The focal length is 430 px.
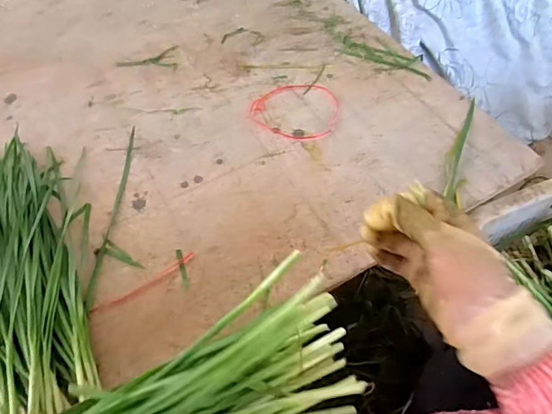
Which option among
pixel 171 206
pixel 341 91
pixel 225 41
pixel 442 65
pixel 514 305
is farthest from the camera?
pixel 442 65

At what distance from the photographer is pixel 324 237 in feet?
1.687

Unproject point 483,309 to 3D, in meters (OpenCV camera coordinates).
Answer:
(0.131, 0.065, 0.271)

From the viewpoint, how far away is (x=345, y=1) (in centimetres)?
77.7

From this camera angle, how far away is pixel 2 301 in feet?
1.417

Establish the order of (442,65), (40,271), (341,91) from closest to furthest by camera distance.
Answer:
(40,271), (341,91), (442,65)

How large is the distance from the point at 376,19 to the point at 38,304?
75.7 cm

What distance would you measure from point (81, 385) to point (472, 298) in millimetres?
350

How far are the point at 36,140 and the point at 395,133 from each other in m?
0.512

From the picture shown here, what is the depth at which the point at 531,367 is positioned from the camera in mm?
262

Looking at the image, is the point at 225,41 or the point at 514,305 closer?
the point at 514,305

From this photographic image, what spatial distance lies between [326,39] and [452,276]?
548 millimetres

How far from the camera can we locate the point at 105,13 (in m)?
0.793

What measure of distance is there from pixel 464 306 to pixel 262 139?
391 mm

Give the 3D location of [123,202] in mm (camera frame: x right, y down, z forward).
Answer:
(-197, -5, 553)

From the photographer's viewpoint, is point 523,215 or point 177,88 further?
point 177,88

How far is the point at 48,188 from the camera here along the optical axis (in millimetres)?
557

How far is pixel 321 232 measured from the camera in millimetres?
518

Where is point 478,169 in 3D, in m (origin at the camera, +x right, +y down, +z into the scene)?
(0.265, -0.049, 0.558)

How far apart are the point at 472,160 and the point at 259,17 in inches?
17.58

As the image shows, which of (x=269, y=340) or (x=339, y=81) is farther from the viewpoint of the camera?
(x=339, y=81)

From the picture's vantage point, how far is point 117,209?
21.51 inches

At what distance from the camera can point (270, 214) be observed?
539 mm
